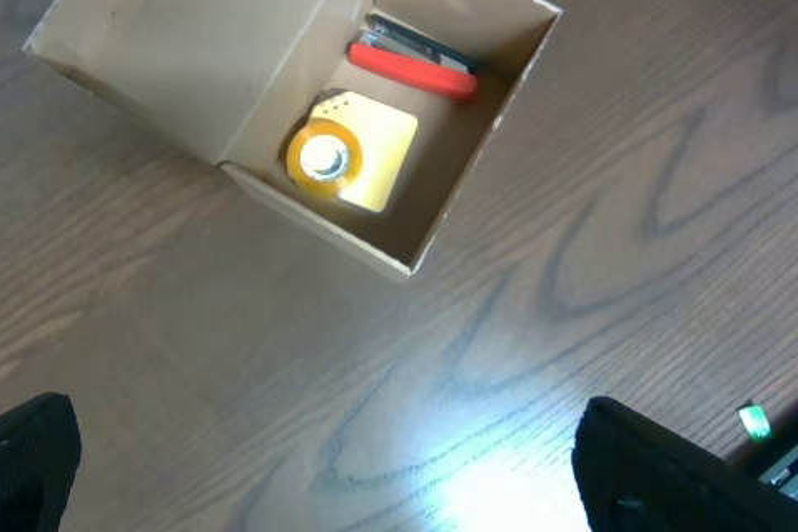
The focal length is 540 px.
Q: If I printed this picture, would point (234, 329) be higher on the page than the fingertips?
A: yes
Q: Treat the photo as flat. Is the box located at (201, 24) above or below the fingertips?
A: above
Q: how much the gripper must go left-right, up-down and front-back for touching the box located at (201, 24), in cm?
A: left 7.9 cm, then up 3.9 cm, then forward 30.8 cm
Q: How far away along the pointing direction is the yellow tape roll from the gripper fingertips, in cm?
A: 31.9 cm
